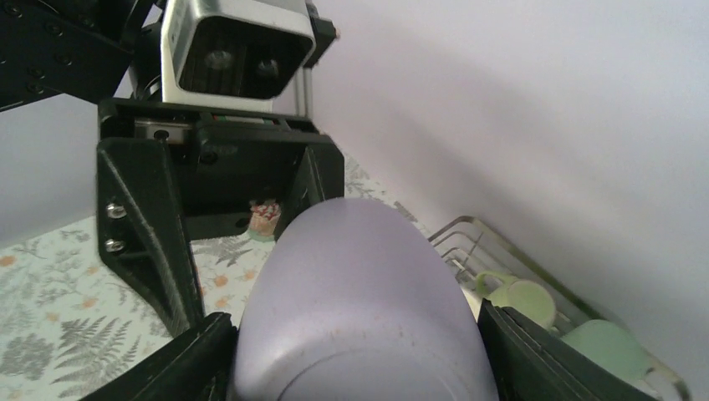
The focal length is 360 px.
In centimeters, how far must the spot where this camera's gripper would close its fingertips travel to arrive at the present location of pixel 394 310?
2.7

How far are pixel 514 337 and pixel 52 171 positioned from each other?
742mm

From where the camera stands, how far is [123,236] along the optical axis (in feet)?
0.49

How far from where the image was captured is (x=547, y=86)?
1.167 feet

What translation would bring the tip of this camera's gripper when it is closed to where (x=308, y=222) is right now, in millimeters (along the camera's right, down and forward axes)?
(-17, -28, 19)

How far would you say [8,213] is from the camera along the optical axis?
584 mm

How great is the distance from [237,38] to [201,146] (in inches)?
1.89

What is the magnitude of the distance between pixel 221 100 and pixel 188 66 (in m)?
0.03

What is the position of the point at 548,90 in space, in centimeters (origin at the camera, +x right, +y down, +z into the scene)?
(19.3, -11.3, 35.7)

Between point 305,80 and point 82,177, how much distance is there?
449 mm

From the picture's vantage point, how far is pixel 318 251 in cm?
9.2

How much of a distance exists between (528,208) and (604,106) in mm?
150

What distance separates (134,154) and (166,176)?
0.044 ft

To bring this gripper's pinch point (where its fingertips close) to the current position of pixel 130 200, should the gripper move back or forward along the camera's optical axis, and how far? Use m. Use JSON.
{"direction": "forward", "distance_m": 0.027}

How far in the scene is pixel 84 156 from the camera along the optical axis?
600 mm

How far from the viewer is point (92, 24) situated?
0.17m

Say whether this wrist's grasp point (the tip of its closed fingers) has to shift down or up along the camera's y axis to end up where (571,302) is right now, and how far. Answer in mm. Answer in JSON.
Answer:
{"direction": "down", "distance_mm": 88}

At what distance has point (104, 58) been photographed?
0.17 metres

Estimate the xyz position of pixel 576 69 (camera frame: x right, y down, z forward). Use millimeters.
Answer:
(203, -124, 328)

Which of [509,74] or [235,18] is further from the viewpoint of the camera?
[509,74]

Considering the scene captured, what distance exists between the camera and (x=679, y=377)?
0.37m

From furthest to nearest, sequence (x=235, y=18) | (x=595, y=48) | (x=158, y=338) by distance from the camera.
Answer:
(x=158, y=338), (x=595, y=48), (x=235, y=18)

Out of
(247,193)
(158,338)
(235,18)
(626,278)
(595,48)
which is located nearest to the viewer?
(235,18)

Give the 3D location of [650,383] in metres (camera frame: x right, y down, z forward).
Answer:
(0.330, 0.202, 0.400)

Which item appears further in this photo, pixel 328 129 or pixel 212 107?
pixel 328 129

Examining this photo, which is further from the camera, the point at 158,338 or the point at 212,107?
the point at 158,338

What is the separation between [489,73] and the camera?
0.40 m
